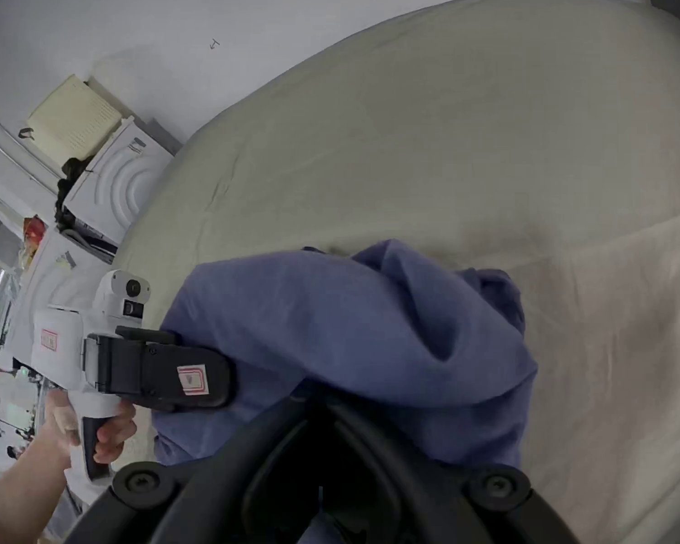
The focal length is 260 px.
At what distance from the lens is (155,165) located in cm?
99.1

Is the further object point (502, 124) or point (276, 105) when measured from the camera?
point (276, 105)

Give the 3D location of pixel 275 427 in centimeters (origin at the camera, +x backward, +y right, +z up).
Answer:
(-6.7, -1.9, -4.7)

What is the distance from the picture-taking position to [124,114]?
0.891m

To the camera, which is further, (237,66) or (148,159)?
(148,159)

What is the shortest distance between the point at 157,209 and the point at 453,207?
760 millimetres

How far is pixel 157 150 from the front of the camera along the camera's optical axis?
99.8cm

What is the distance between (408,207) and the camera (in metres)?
0.159

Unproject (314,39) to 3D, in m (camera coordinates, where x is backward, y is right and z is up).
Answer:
(-0.628, -0.074, 0.775)

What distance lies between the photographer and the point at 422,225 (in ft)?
0.486

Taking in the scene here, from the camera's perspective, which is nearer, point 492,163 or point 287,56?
point 492,163

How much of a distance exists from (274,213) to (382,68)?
27.2cm

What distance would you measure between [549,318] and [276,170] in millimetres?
289

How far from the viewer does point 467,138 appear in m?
0.157

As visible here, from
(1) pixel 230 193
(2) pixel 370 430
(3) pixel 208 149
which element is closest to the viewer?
(2) pixel 370 430

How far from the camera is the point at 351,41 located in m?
0.523

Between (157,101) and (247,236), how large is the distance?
1.318 m

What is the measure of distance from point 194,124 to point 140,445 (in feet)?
4.450

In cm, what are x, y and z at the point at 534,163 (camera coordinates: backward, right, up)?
(-12.3, 12.3, 6.6)

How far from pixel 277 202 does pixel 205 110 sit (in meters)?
1.133

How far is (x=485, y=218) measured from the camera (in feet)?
0.421

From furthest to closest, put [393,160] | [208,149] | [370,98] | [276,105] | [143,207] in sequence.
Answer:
[143,207]
[208,149]
[276,105]
[370,98]
[393,160]

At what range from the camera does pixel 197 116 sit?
0.974 m
